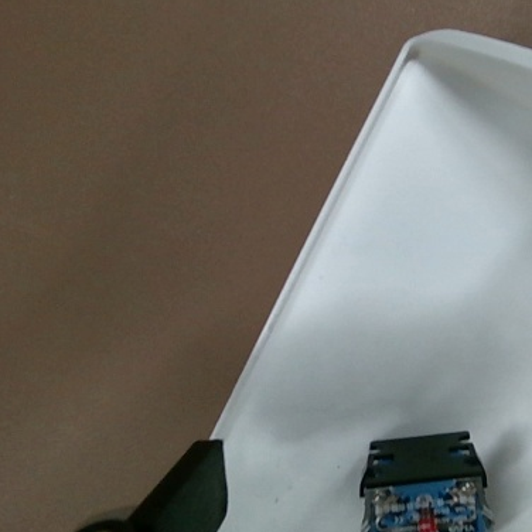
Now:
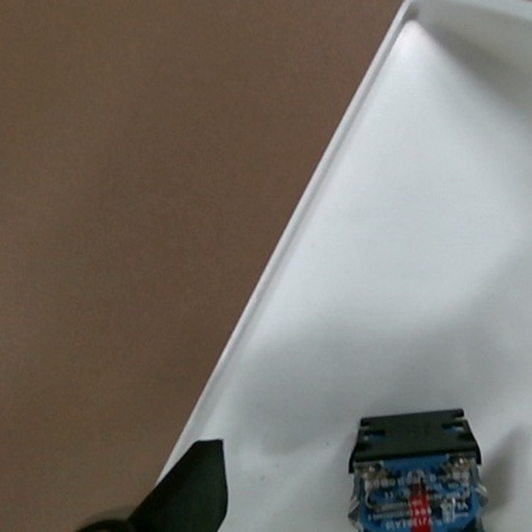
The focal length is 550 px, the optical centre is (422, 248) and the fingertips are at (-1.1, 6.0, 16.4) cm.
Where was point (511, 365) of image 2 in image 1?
[508, 373]
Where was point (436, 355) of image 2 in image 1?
[438, 369]
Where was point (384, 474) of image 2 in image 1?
[394, 499]
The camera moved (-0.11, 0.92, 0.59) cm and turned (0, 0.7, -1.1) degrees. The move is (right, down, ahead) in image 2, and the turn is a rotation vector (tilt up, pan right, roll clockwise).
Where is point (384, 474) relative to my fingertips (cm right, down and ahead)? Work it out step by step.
Same point in image 1: (394, 499)
Lens distortion: small
Corrected for the turn = (394, 499) rotated by (0, -0.7, 1.1) degrees = (382, 499)
Parallax in y = 499 - 474 = 25 px
Pixels from centre = 499 - 248 = 251 px
Depth = (focal length * move down - pixels from centre * move ahead) / parallax = (550 * 0.92 - 251 * 0.59) / 25 = (506 - 148.09) / 25 = 357.91 / 25 = 14.3 cm
Right of the camera = (x - centre x) * depth / focal length = (384 - 422) * 14.3 / 550 = -1.0 cm
Down from the camera = (y - centre y) * depth / focal length = (474 - 248) * 14.3 / 550 = 5.9 cm
From the fingertips = (right, down, depth) - fingertips = (-1.0, 5.9, 14.3) - (-1.1, 6.0, 16.4) = (0.1, -0.1, -2.1) cm
Is that point where the fingertips would close? yes
